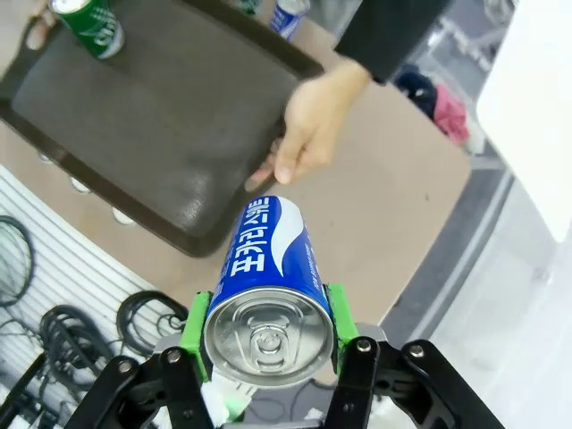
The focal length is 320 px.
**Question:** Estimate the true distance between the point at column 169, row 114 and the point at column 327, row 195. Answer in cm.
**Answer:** The point at column 327, row 195 lies at a distance from the point at column 169, row 114 of about 34 centimetres.

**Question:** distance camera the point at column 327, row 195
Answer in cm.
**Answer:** The distance between the lens and the point at column 327, row 195 is 61 centimetres.

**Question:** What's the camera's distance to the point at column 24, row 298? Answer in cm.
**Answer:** The camera depth at the point at column 24, row 298 is 62 centimetres.

